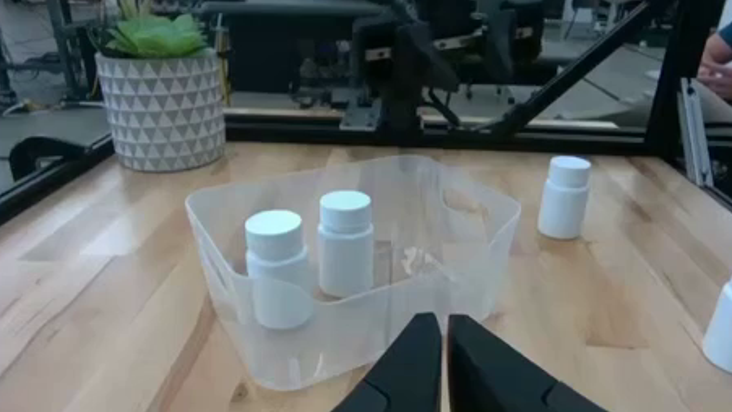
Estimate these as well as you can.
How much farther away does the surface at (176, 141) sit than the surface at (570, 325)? 0.298 m
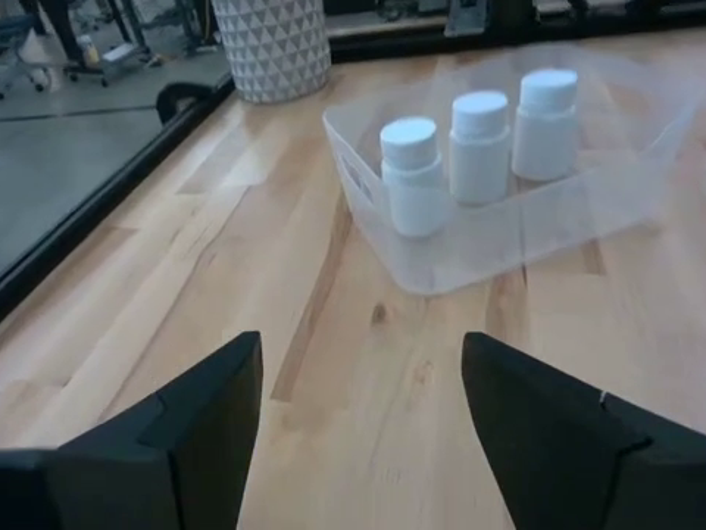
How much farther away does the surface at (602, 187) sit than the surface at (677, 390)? 0.052 m
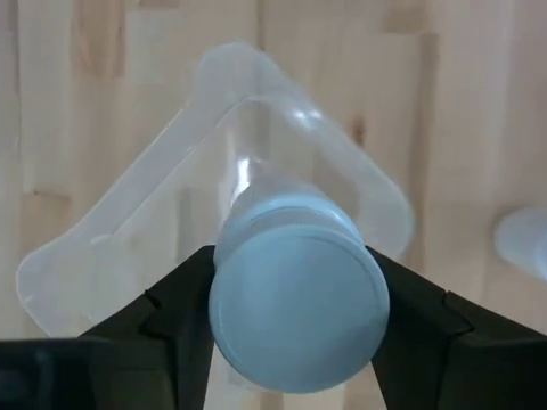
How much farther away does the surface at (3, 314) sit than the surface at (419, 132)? 0.041 m
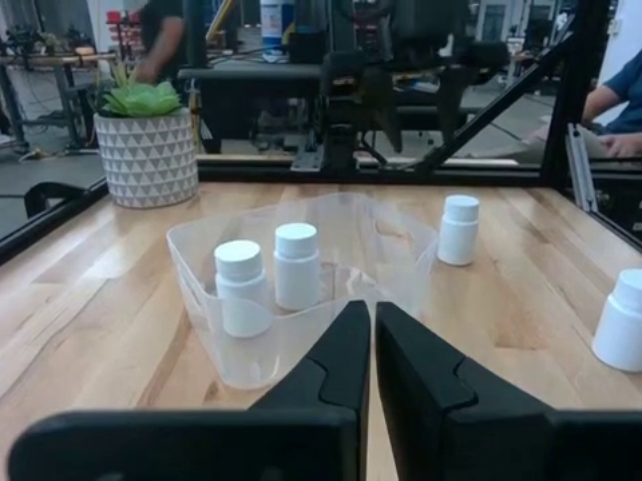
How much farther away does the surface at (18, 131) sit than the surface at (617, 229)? 3.020 m
